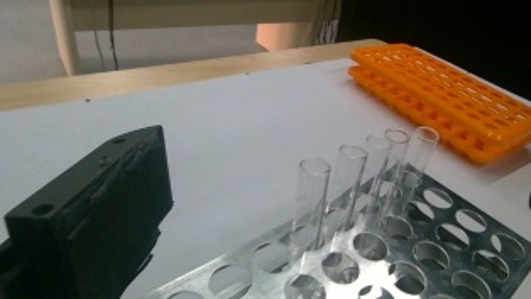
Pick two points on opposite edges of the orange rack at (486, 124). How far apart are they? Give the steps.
Real span ≈ 24.4 cm
Edges: (352, 53), (521, 145)
Span in the image = √((521 − 352)² + (145 − 53)²) = 192 px
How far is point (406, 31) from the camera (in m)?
1.498
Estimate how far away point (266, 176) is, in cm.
34.0
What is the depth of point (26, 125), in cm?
33.9
